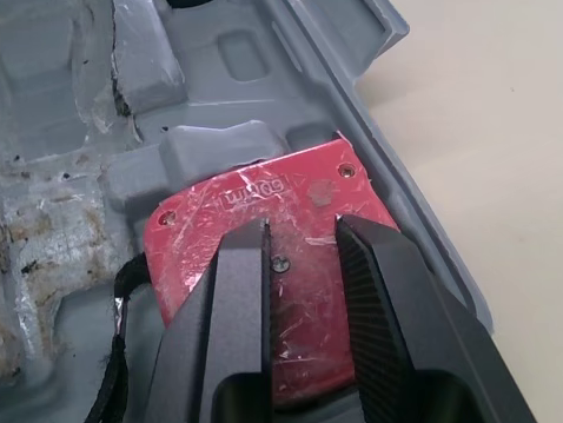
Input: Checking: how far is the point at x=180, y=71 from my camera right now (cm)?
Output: 14.4 centimetres
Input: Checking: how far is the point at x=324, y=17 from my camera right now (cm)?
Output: 14.1 centimetres
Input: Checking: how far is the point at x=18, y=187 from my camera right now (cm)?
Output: 12.6 centimetres
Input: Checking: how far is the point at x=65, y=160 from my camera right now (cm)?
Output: 13.7 centimetres
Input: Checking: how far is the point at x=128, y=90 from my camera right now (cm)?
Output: 13.7 centimetres
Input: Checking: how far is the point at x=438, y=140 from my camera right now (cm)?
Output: 15.4 centimetres
